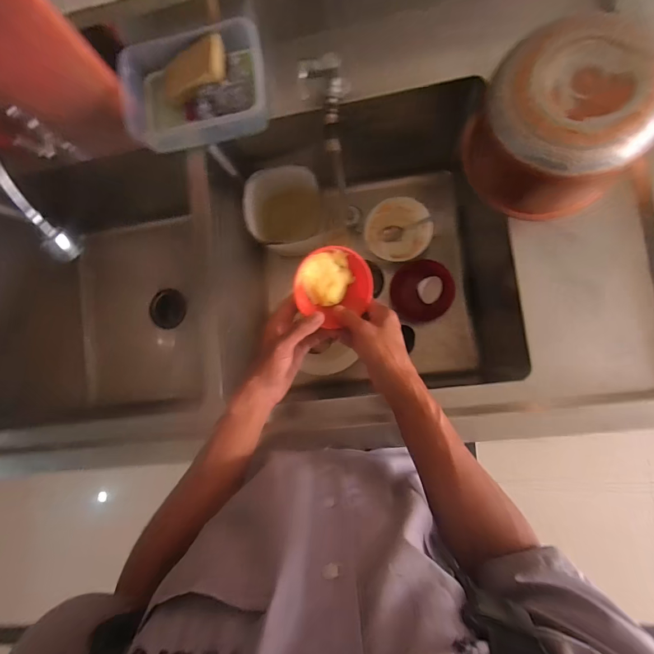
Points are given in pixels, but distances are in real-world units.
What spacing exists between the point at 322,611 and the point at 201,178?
0.663 metres

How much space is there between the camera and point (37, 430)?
837 millimetres

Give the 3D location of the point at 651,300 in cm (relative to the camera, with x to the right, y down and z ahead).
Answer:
(46.5, -3.8, 51.1)

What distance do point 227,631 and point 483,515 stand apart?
0.925ft

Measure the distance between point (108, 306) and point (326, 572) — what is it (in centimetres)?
102.9

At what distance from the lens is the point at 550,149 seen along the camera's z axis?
1.451 ft

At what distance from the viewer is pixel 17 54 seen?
0.594 meters

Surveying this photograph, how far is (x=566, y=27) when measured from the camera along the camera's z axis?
1.400 ft

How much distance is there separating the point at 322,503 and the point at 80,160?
79.3cm

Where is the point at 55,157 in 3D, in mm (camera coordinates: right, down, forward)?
(-508, -317, 666)

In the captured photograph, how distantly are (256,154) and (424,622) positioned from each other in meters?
0.872

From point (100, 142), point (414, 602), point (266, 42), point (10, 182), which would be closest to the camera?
point (414, 602)

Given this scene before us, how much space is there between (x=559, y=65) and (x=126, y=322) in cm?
112.0

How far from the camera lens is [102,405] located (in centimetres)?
101.8

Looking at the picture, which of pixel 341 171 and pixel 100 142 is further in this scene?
pixel 100 142

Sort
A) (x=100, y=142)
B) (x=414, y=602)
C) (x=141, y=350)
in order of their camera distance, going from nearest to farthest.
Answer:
(x=414, y=602)
(x=100, y=142)
(x=141, y=350)

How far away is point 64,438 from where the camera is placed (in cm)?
89.9

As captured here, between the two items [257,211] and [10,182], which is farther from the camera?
[257,211]

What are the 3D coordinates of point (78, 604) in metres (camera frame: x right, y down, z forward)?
(-0.217, 0.242, 0.311)

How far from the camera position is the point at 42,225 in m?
0.588

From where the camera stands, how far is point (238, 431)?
43.6 cm

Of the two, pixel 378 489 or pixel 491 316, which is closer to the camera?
pixel 378 489

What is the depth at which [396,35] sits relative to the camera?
67.0 centimetres
